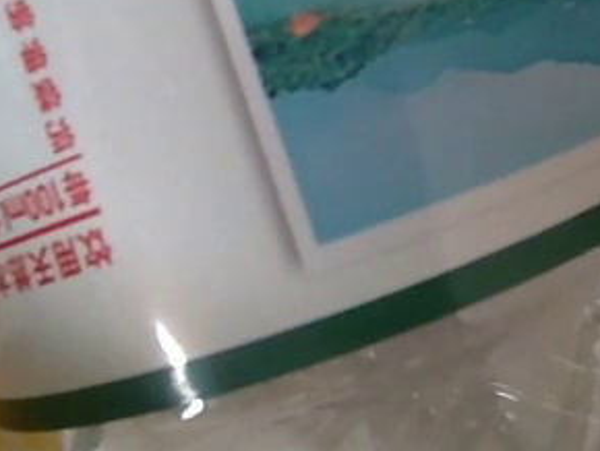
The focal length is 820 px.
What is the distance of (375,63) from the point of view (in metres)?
0.045

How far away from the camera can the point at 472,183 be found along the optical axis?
0.151 ft

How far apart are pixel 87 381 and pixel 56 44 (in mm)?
20

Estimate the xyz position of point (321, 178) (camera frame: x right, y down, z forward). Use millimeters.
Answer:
(1, -3, 45)

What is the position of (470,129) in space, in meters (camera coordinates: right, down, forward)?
(0.010, -0.006, 0.046)

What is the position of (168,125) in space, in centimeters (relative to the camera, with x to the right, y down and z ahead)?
(-0.7, -0.6, 4.5)

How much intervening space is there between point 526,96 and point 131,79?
2.3 centimetres

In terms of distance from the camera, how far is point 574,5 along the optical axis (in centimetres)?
5.0

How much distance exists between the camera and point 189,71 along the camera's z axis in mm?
44

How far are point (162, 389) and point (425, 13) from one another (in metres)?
0.026

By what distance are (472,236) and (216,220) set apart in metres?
0.014

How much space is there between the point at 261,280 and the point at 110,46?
0.015 metres

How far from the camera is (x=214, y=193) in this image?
0.148ft

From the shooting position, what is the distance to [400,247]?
45 mm

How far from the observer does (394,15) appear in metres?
0.045

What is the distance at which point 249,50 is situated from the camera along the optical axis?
44mm

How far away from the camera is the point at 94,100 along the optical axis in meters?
0.046
